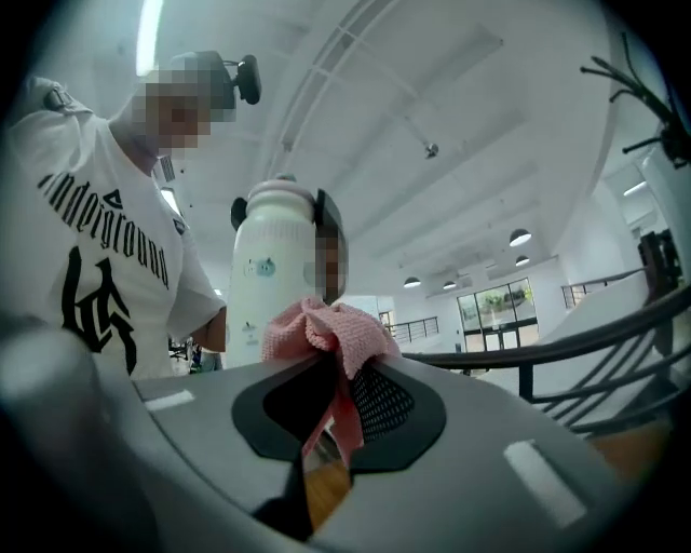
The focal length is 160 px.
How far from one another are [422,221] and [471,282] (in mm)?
3989

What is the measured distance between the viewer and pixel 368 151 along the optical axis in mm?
2198

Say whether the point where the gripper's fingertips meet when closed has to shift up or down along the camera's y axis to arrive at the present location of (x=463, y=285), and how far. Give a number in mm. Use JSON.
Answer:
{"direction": "down", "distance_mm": 543}

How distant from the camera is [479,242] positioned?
4.374m

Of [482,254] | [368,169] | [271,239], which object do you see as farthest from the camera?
[482,254]

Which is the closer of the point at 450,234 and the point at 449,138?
the point at 449,138

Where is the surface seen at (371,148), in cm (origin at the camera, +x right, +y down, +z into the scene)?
(40.4, -187.8, 214.1)

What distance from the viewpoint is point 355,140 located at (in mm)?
2007

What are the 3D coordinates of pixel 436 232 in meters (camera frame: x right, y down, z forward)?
(2.576, -1.090, 4.207)

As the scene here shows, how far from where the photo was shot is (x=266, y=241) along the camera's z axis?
0.396 ft

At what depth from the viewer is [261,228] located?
122 millimetres

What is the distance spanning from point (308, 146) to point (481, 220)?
180.30 inches

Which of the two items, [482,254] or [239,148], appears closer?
[239,148]

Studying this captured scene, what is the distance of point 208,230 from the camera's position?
10.395 feet

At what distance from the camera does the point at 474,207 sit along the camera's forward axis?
3253mm

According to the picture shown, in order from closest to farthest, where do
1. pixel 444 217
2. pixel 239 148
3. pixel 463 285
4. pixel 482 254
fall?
1. pixel 239 148
2. pixel 444 217
3. pixel 482 254
4. pixel 463 285

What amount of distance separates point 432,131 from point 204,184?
12.429 feet

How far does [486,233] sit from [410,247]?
243.1 cm

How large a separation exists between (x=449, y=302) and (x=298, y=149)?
26.471ft

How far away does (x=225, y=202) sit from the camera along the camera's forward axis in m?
2.600

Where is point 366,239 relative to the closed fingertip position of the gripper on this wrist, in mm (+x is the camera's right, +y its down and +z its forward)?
(616, -982, 4544)

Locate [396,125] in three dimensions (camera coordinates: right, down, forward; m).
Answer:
(0.716, -2.032, 1.779)

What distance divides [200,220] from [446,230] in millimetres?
6206

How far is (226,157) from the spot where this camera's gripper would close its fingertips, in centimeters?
301.7

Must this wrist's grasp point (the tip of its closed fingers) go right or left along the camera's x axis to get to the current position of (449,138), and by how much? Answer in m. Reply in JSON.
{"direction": "right", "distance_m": 1.647}

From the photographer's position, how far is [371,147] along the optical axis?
212.6 cm

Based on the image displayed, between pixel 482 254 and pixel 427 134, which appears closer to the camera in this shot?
pixel 427 134
